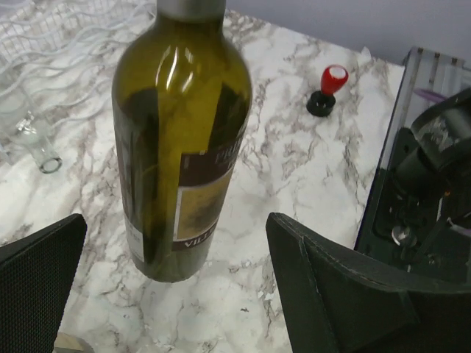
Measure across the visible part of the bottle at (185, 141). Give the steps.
True size: about 6.7 cm
Edge pixels: (116, 141), (241, 141)
Apparent size = 241 - 116 = 125 px
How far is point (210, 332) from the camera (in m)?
0.348
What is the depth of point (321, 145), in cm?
48.0
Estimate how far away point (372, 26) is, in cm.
59.5
